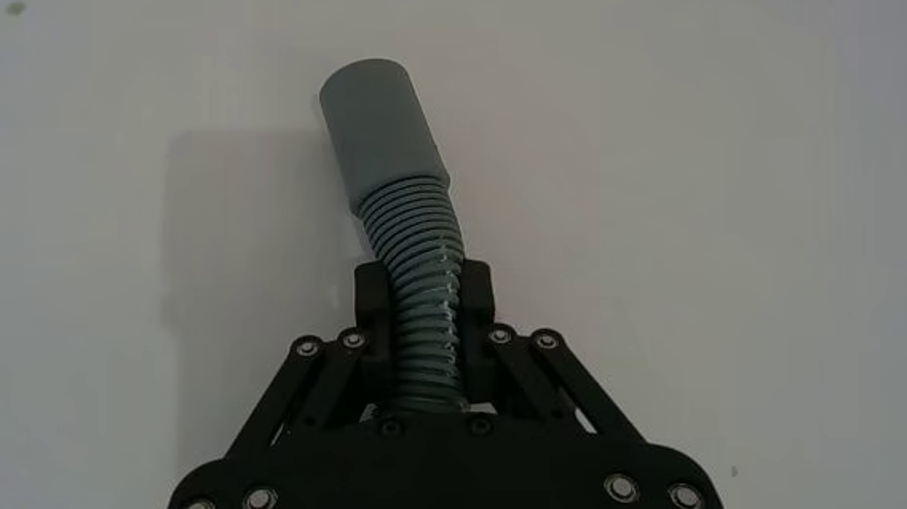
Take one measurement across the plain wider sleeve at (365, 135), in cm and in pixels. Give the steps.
Real size ≈ 2.7 cm
Endpoints: (333, 145), (423, 118)
Size in the image = √((423 − 333)² + (145 − 118)²) = 94 px
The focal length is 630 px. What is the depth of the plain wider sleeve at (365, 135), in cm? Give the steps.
Distance = focal length × real size / size in the image = 630 × 2.7 / 94 = 18.1 cm
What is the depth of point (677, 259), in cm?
21.4
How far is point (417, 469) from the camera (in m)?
0.11
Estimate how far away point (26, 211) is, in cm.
18.8
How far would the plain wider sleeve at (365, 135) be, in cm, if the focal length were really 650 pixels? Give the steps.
Distance = focal length × real size / size in the image = 650 × 2.7 / 94 = 18.7 cm
